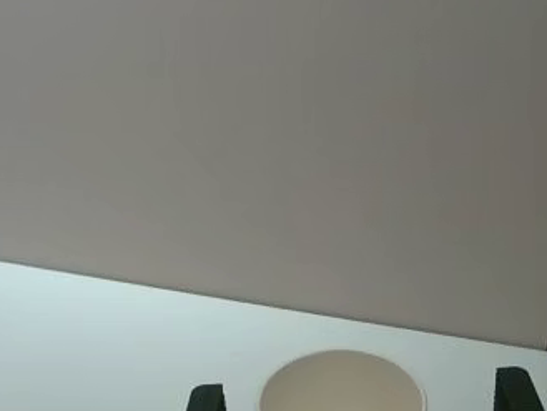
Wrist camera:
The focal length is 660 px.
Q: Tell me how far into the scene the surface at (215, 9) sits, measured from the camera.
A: The depth is 53.6 cm.
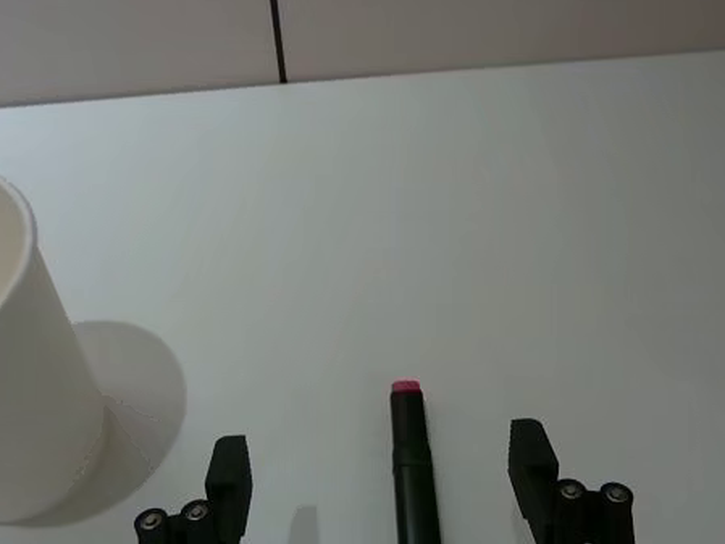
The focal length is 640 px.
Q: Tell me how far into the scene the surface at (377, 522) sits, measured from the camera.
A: The depth is 24.6 cm.
